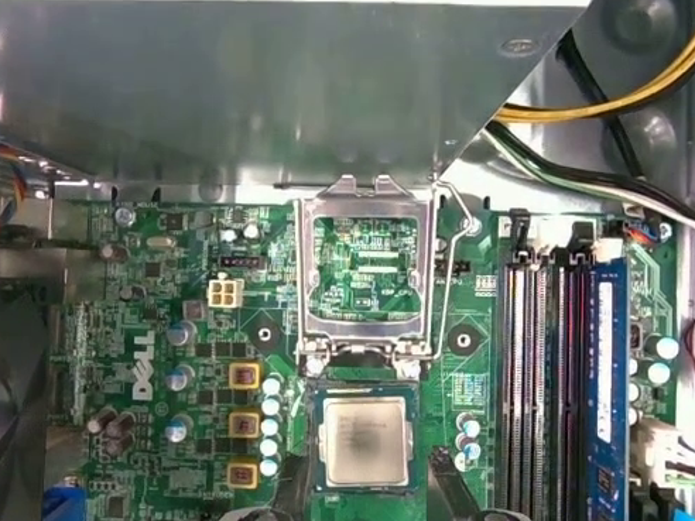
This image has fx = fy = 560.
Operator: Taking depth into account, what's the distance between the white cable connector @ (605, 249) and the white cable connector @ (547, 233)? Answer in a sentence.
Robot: I get 2.0cm.
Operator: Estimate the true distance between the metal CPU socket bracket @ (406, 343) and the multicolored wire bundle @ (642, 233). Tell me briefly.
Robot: Just about 9.3cm.
